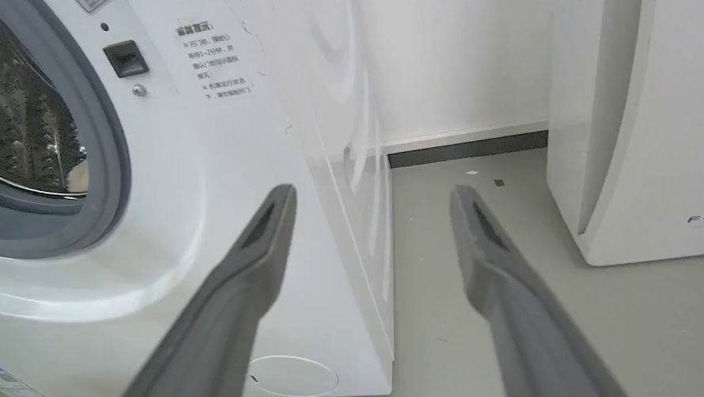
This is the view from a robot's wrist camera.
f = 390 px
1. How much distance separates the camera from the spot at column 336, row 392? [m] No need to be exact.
Estimated at 0.51 m.
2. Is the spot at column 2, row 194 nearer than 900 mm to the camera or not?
yep
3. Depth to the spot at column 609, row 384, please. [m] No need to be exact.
Its depth is about 0.06 m.
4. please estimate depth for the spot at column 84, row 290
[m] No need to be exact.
Its depth is about 0.44 m.
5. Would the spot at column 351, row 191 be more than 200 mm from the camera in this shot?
yep
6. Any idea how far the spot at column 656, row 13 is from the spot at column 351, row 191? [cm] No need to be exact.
It's about 33 cm.
